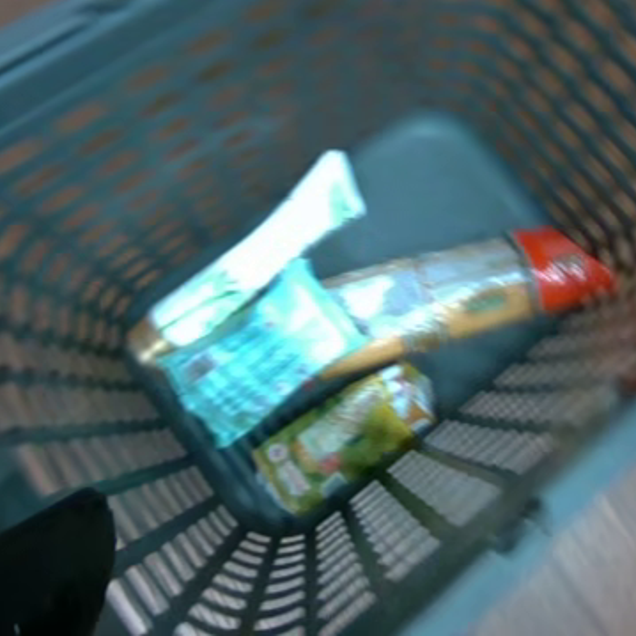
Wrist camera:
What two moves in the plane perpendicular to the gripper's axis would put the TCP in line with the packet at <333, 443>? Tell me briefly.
Move 3.7 cm left and 19.1 cm down.

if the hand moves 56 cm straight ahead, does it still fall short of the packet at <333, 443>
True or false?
False.

